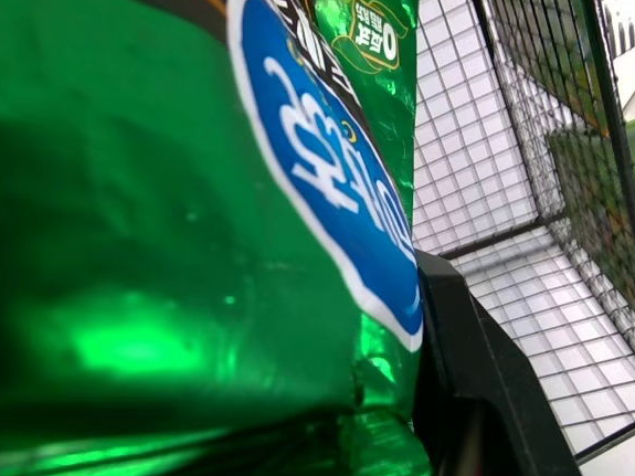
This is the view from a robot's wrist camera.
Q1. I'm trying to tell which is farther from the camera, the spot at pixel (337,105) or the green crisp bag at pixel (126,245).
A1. I'd go with the spot at pixel (337,105).

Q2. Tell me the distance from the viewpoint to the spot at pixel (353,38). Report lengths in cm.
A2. Roughly 10.6 centimetres.

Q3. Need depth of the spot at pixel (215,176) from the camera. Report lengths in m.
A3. The depth is 0.047 metres.

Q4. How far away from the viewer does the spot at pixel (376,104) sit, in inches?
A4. It's about 4.1 inches away.

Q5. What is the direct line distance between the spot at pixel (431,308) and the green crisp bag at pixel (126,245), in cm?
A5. It comes to 4.9 centimetres.

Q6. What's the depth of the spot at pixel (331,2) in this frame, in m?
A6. 0.104 metres from the camera.

